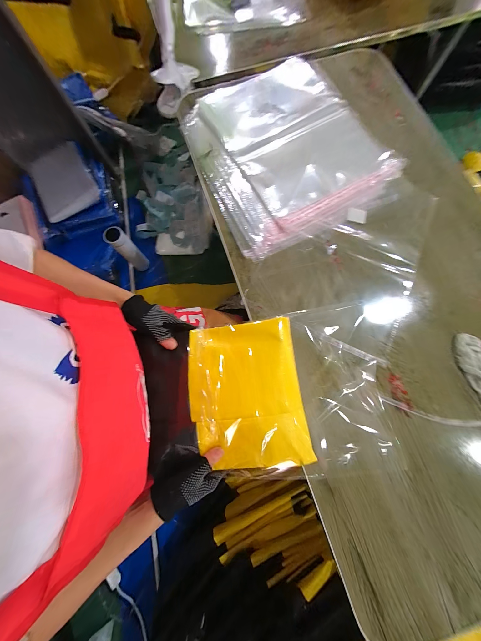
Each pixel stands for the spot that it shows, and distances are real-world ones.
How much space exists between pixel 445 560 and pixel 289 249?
0.589 m

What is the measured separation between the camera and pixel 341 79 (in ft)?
1.979

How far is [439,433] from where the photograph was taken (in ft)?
1.216

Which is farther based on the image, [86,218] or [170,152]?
[170,152]

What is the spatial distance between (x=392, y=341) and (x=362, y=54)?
78.6 cm

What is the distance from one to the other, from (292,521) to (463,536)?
1.263ft

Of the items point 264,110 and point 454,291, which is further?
point 264,110

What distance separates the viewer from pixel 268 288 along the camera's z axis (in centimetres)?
43.2

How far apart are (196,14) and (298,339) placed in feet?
3.393

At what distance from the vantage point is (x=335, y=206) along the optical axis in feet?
1.545

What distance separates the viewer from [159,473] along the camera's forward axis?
0.320m

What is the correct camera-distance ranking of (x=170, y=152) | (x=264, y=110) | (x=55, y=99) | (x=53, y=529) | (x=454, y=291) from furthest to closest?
(x=170, y=152)
(x=55, y=99)
(x=264, y=110)
(x=454, y=291)
(x=53, y=529)

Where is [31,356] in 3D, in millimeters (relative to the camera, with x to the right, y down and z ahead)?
(-171, 30, 172)

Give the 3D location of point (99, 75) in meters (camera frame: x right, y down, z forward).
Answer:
(-0.700, -1.216, 1.043)

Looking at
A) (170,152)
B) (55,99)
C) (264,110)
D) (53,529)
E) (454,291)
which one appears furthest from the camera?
(170,152)

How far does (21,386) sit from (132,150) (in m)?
1.302

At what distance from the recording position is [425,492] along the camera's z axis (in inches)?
13.92

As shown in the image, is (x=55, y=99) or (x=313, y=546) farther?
(x=55, y=99)

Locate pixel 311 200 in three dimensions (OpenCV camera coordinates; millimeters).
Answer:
(160, -270, 473)

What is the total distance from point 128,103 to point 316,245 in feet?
4.405

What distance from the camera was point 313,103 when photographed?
0.541m

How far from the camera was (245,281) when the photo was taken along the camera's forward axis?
1.453ft

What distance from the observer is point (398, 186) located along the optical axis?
47.2 cm
